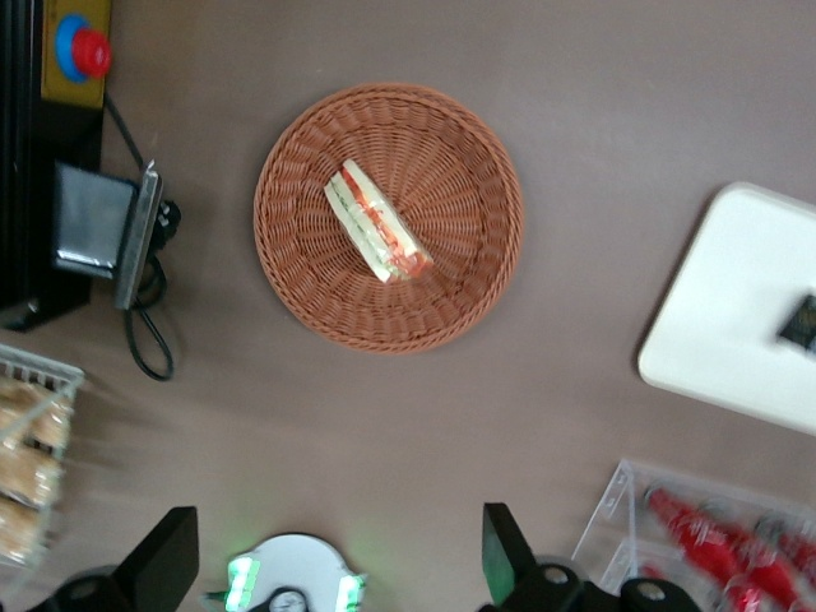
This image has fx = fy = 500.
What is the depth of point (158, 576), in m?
0.117
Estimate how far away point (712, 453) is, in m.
0.700
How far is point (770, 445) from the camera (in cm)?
69.8
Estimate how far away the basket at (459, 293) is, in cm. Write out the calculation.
True size ≈ 29.1 cm
Opposite edges: (388, 84), (388, 353)
Size in the image = 353 - 84 = 269 px
Distance from the camera = focal length · true size / size in the image = 500 · 29.1 / 269 = 54.1 cm
